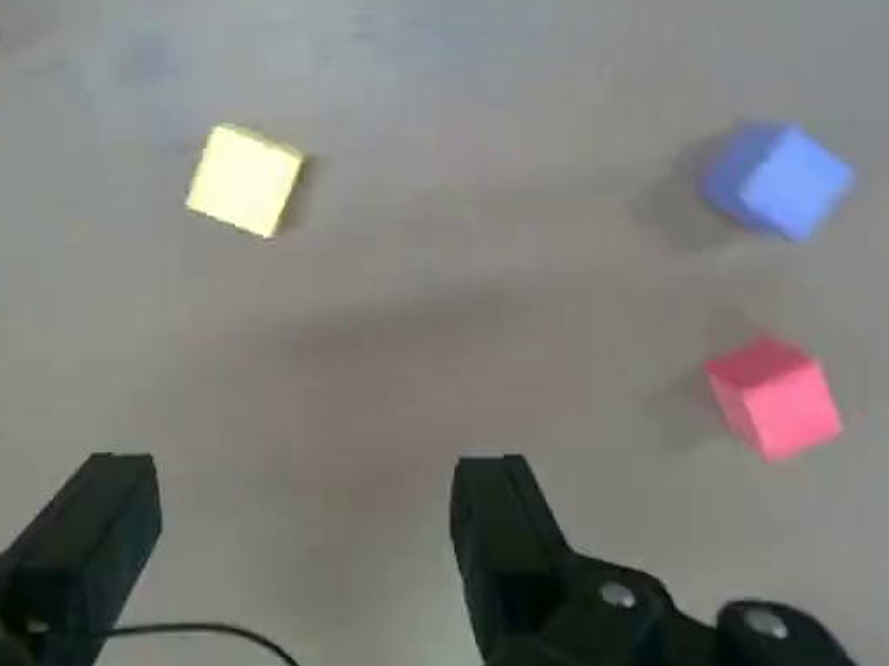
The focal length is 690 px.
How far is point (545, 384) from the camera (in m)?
0.563
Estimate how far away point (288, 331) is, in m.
0.549
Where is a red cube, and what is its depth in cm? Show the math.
Location: (776, 396)
Opposite edges: (750, 342), (798, 451)
Span in the image = sqrt((798 - 750)**2 + (451 - 342)**2) = 119 px
Actual span ~ 8.8 cm
Distance = focal length * actual span / span in the image = 690 * 8.8 / 119 = 51.0 cm
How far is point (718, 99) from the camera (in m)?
0.514
